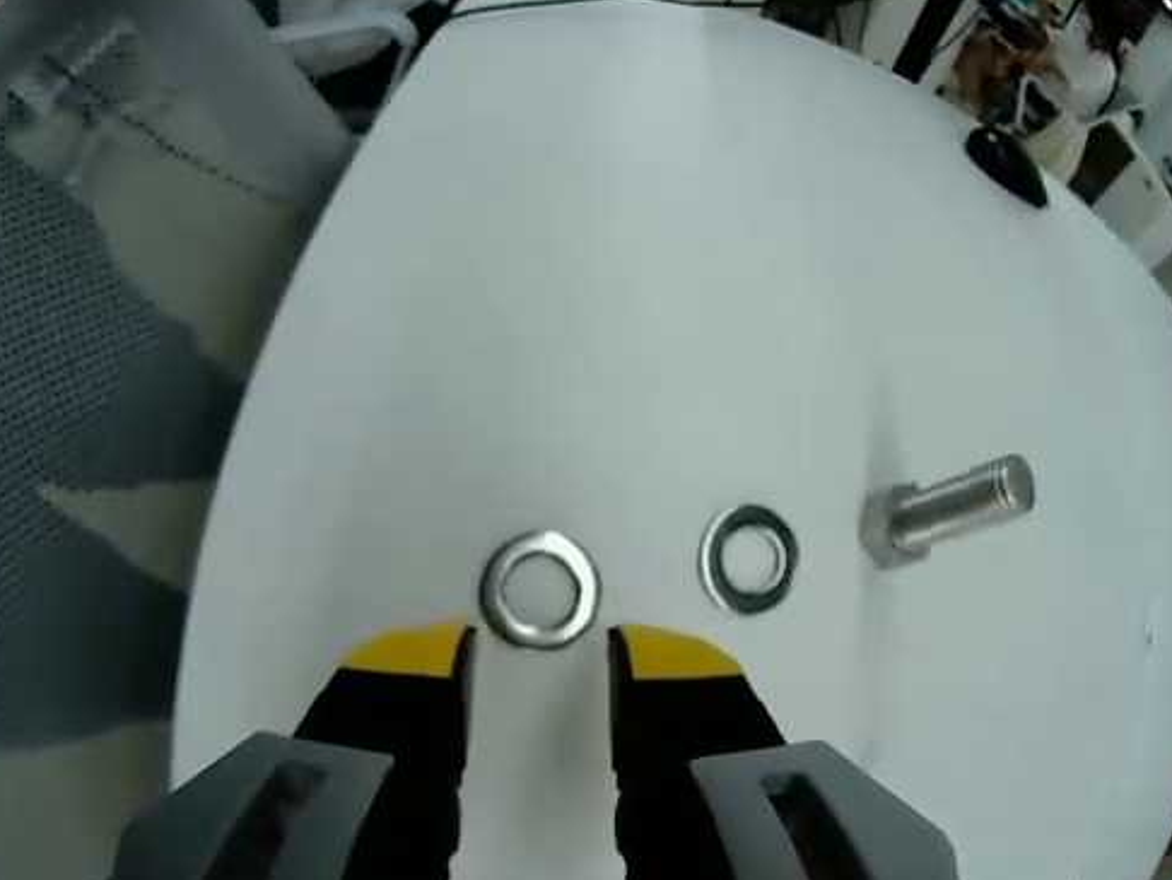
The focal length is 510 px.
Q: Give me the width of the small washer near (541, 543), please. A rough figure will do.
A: 35 millimetres.
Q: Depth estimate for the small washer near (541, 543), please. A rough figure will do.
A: 147 millimetres.
